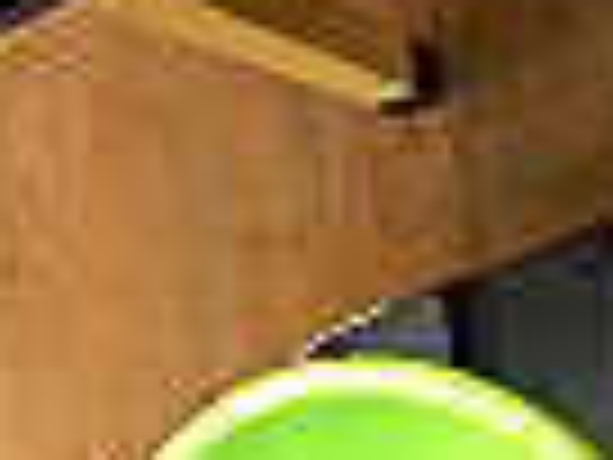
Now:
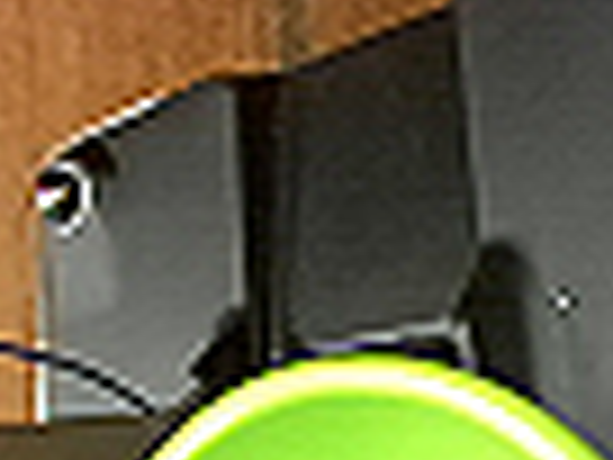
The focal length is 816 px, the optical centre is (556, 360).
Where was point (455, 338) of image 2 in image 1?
out of view
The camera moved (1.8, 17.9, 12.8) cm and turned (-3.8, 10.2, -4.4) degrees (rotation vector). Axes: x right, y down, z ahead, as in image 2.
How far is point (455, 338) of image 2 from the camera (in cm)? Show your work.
Match in image 1: out of view, so can't triangulate
Depth ≈ 49.9 cm
